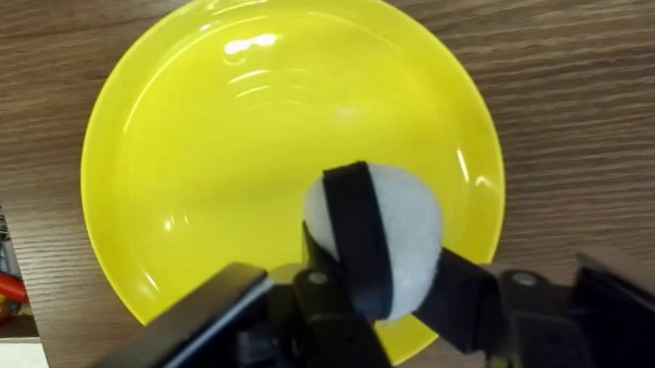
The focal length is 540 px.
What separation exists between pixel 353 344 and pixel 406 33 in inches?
6.40

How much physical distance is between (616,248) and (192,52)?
0.726 ft

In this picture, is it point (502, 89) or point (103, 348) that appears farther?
point (103, 348)

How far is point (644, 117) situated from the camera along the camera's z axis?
0.832 ft

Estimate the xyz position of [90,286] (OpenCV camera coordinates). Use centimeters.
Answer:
(-13.2, 5.7, 28.5)

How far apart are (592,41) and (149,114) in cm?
20.3

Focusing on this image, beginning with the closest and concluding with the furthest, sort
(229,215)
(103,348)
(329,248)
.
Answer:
(329,248), (229,215), (103,348)

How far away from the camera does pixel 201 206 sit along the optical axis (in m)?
0.27

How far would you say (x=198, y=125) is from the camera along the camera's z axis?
25.6 centimetres

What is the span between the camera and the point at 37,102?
0.26 metres

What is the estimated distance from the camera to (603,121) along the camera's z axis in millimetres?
255

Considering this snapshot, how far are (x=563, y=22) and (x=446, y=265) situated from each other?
0.15m

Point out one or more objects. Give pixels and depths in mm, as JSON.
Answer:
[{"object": "yellow plate", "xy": [215, 149], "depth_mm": 259}]

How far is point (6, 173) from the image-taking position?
0.27 metres

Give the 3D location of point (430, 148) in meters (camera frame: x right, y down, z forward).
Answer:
(0.047, -0.016, 0.252)

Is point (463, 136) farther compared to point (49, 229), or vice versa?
point (49, 229)

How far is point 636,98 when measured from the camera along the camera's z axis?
252 millimetres

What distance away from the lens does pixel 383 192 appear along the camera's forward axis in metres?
0.16
